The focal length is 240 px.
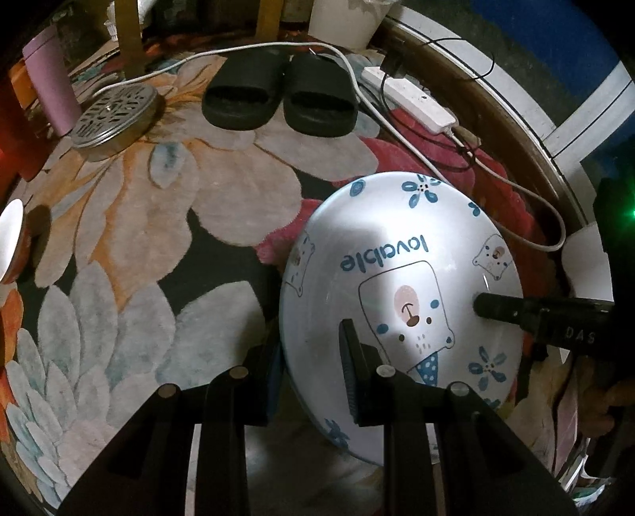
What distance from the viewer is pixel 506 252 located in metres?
0.15

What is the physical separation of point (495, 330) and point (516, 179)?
0.43m

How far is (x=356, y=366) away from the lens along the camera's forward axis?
3.27 inches

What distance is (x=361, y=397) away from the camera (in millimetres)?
71

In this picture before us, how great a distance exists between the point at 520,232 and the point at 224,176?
46.6 cm

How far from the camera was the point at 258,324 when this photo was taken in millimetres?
184

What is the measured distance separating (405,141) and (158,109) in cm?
34.8

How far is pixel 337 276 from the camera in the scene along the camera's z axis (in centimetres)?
14.1

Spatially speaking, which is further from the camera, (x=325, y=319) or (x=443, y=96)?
(x=443, y=96)

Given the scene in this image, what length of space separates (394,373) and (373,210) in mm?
101

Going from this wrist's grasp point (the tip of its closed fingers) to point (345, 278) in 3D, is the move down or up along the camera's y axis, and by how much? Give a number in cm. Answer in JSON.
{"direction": "up", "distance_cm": 2.7}

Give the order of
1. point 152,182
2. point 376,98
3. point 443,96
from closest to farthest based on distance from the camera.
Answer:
point 152,182 → point 376,98 → point 443,96

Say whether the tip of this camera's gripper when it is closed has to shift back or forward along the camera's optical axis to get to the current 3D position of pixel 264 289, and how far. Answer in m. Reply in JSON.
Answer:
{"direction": "forward", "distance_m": 0.064}

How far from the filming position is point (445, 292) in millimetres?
159

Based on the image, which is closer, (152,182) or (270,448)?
(270,448)

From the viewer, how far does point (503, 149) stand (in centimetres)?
36.4

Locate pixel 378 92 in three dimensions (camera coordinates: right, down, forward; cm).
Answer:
(10.7, -29.9, 33.9)

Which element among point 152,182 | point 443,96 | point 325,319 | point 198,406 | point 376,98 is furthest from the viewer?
point 443,96

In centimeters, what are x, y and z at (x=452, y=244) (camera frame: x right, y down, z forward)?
(10.3, -1.5, 16.4)

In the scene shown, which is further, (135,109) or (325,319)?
(135,109)

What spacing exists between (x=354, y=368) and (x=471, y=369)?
12.1 cm

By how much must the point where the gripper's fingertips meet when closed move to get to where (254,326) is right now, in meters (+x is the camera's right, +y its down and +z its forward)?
(-0.048, 0.014, 0.052)

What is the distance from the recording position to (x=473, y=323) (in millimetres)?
154

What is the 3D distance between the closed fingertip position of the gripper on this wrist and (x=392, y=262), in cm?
6.6

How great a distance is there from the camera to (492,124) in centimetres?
35.5

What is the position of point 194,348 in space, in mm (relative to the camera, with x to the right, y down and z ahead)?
(-95, 65, 166)

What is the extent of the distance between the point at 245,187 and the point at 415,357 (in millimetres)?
206
